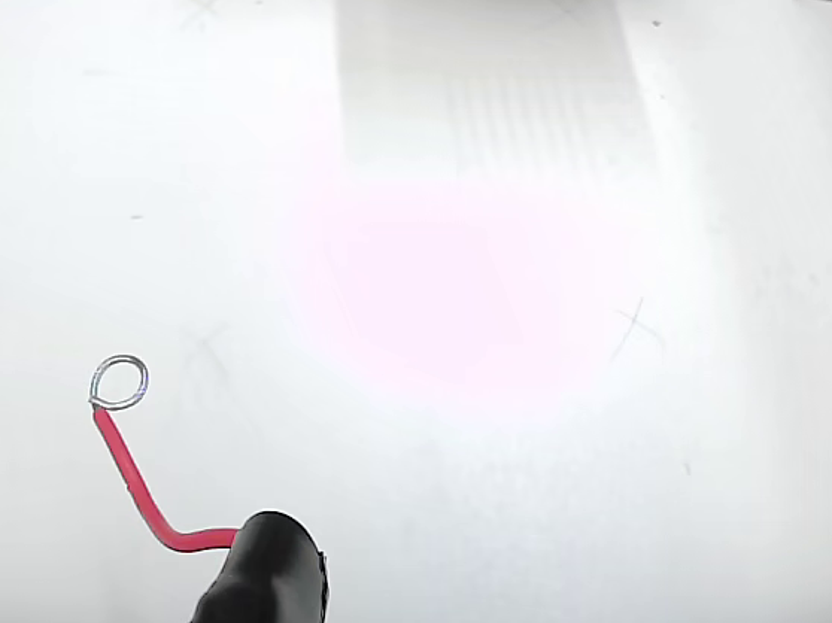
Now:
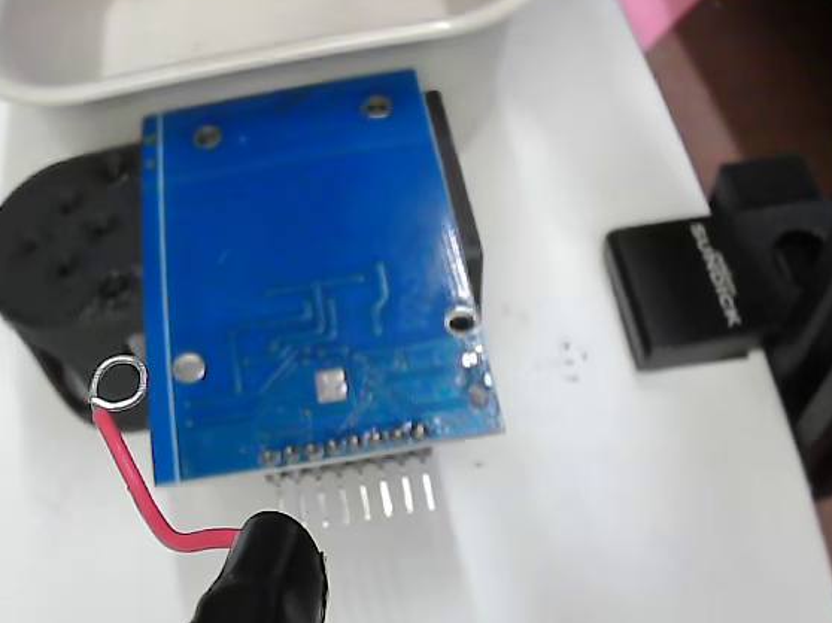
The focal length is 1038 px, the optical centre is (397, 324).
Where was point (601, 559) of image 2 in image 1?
[767, 124]
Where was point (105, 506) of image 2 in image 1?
[279, 5]
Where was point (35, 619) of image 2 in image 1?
[181, 99]
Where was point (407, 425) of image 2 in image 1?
out of view
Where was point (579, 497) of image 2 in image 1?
[744, 70]
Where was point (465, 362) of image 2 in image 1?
out of view
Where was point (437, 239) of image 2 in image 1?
out of view
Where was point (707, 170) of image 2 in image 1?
out of view
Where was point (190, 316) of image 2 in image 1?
out of view
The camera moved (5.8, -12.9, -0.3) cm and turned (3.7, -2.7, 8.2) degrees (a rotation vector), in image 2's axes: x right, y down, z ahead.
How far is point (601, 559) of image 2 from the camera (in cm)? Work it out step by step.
Same point in image 1: (767, 124)
Lens distortion: too large to triangulate
Depth ~ 29.3 cm
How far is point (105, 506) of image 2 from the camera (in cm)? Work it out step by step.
Same point in image 1: (279, 5)
Lens distortion: too large to triangulate
Depth ~ 30.6 cm
